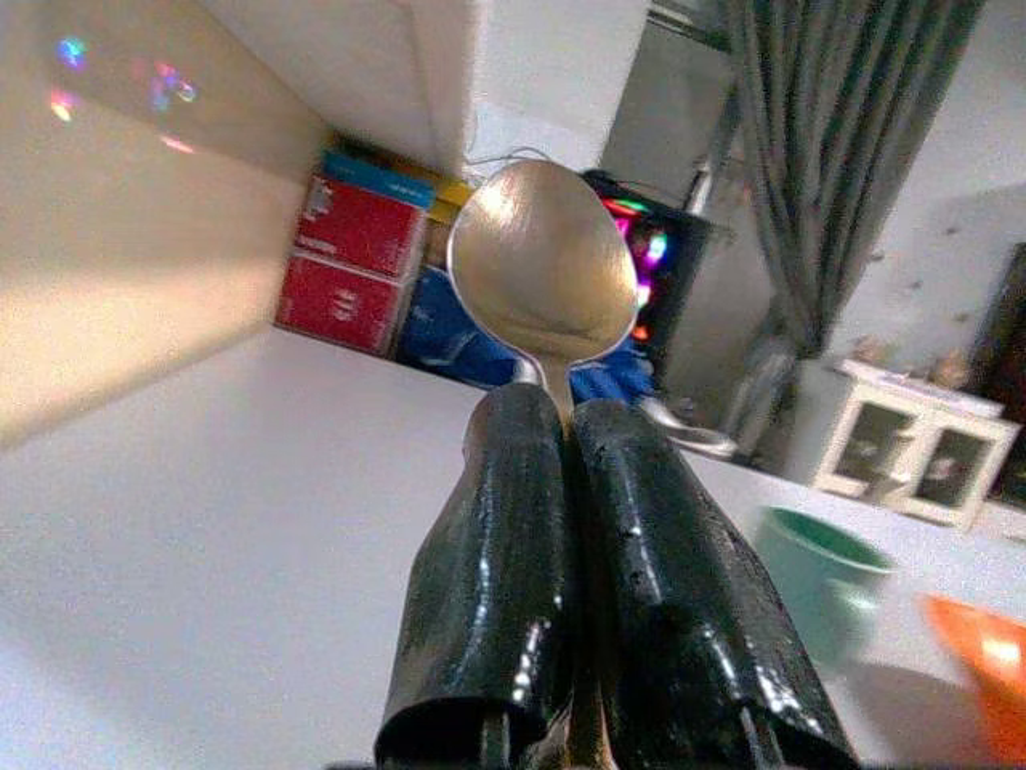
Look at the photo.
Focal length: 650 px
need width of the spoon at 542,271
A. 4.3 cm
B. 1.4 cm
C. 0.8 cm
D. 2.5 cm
A
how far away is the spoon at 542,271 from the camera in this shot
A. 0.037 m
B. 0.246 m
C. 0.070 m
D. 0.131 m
D
